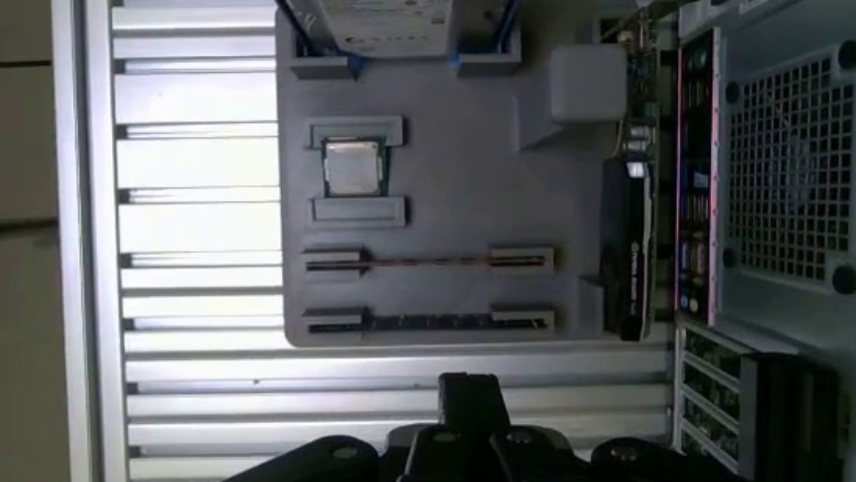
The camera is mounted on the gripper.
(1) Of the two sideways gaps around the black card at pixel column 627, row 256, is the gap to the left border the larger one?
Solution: yes
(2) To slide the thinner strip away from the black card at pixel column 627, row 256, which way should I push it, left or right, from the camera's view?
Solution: left
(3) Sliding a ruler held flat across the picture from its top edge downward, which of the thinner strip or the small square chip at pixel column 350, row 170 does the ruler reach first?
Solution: the small square chip
